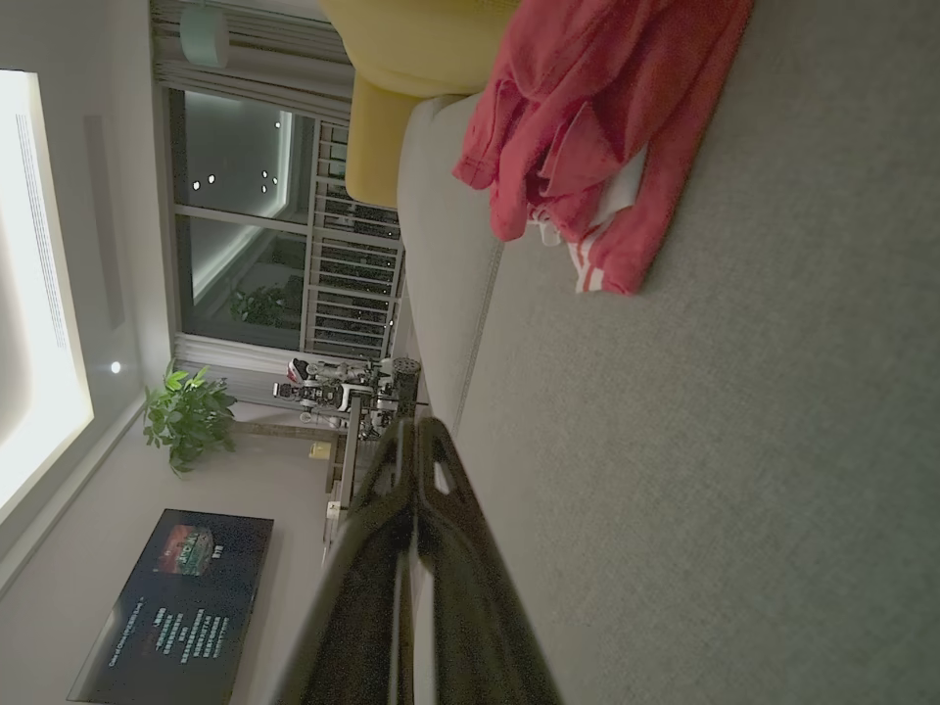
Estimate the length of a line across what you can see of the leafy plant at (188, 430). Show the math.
Actual span ≈ 74.0 cm
Edge pixels: (188, 471), (190, 376)
Span in the image = √((190 − 188)² + (471 − 376)²) = 95 px
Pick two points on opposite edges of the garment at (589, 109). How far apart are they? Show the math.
Actual span ≈ 8.6 cm
Edge pixels: (493, 72), (695, 151)
Span in the image = √((695 − 493)² + (151 − 72)²) = 217 px
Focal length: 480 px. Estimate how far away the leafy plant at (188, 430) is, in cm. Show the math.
Distance from the camera = focal length × actual span / span in the image = 480 × 74.0 / 95 = 373.9 cm
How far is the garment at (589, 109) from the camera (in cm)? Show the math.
Distance from the camera = focal length × actual span / span in the image = 480 × 8.6 / 217 = 19.0 cm
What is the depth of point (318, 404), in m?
3.395
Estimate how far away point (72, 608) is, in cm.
259.2
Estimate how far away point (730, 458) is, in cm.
16.1
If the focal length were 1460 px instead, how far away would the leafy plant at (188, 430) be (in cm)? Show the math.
Distance from the camera = focal length × actual span / span in the image = 1460 × 74.0 / 95 = 1137.3 cm
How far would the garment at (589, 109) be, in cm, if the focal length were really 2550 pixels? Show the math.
Distance from the camera = focal length × actual span / span in the image = 2550 × 8.6 / 217 = 101.1 cm
